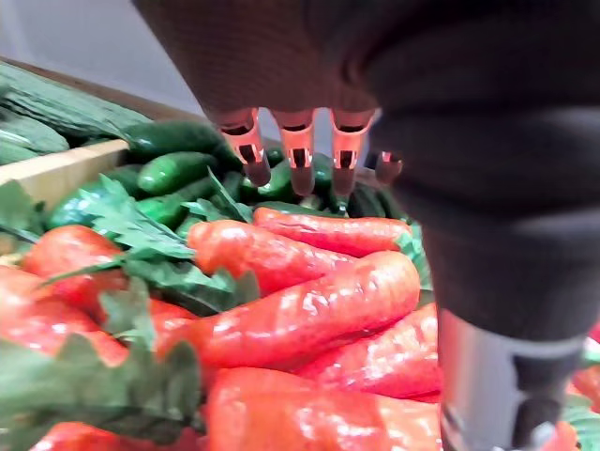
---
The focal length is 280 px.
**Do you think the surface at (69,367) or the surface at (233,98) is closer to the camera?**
The surface at (233,98)

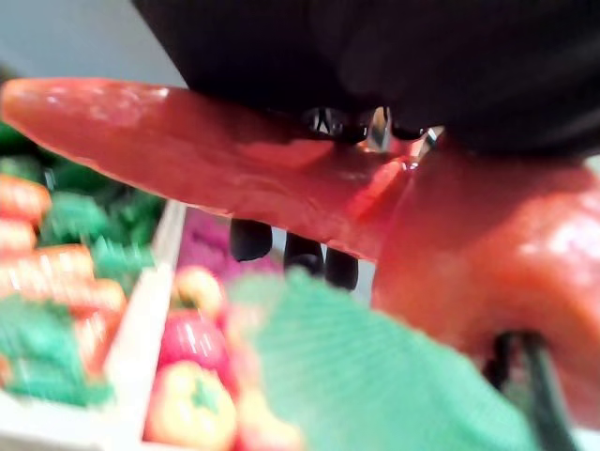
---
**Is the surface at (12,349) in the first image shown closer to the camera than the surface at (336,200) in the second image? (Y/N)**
N

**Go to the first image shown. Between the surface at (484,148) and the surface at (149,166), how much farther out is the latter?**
244 mm

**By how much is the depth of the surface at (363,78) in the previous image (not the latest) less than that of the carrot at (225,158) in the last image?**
23 mm

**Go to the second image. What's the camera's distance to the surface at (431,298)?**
64 mm

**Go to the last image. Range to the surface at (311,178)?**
89 mm

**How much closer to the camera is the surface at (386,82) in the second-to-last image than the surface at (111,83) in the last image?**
26 mm

